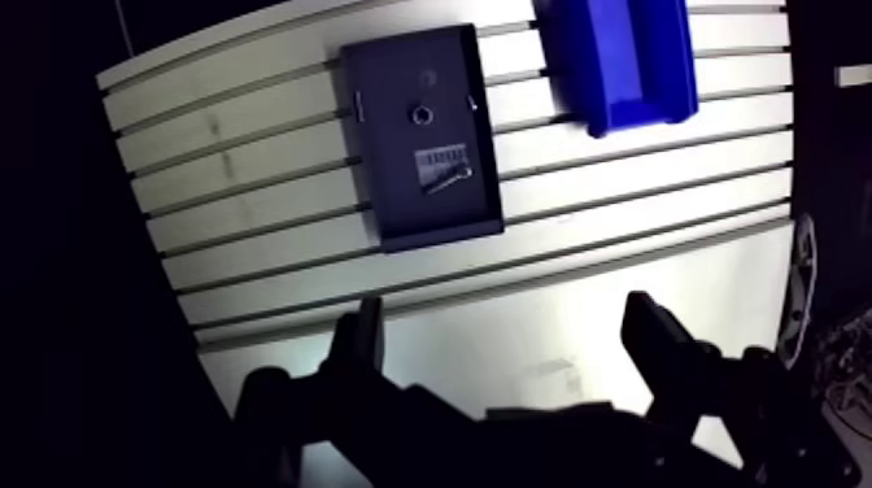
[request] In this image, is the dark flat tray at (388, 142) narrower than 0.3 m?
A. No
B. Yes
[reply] B.
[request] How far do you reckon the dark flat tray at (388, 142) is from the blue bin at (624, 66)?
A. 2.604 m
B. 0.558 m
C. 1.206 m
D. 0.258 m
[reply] D.
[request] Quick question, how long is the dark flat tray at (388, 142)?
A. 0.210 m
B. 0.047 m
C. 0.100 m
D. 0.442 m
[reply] A.
